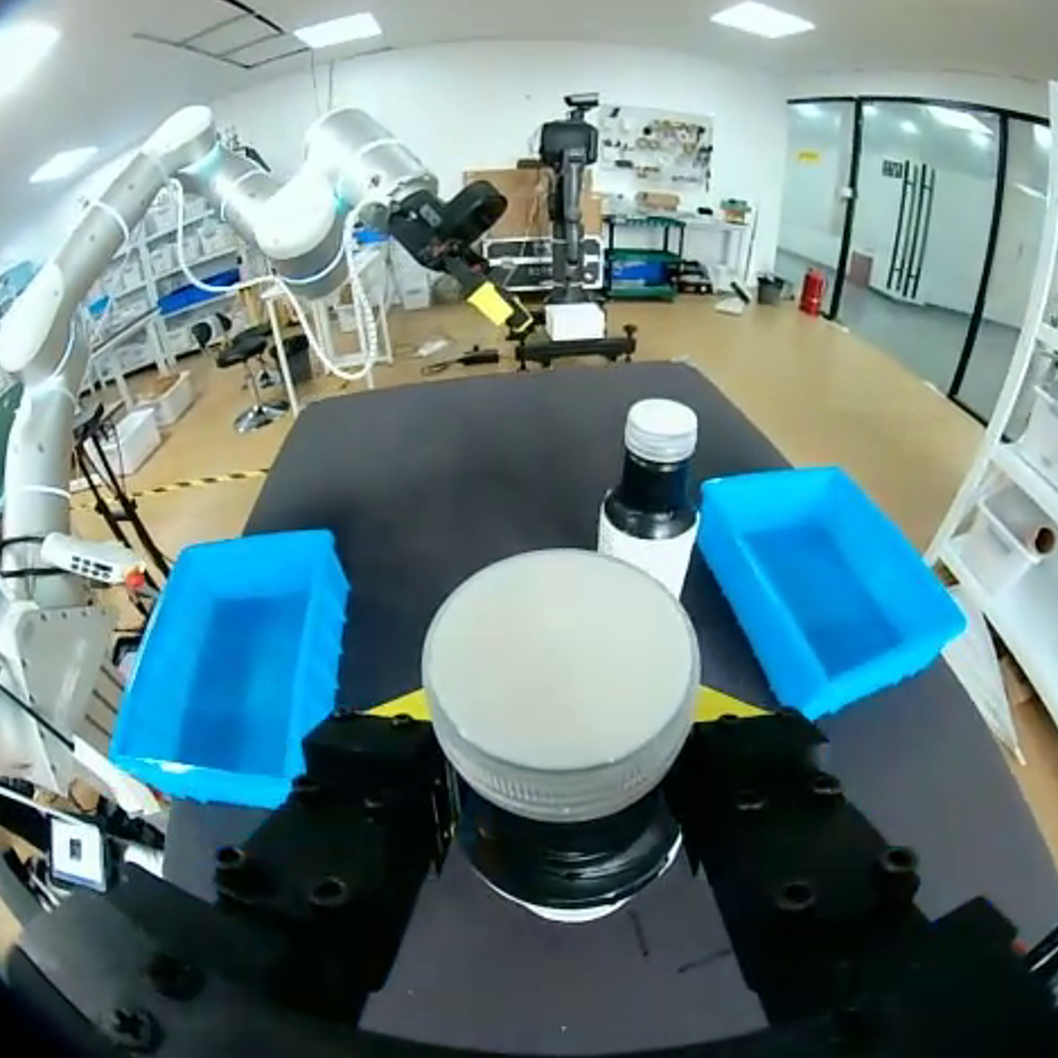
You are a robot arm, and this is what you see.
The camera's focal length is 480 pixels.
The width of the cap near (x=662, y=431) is 3.8 centimeters.
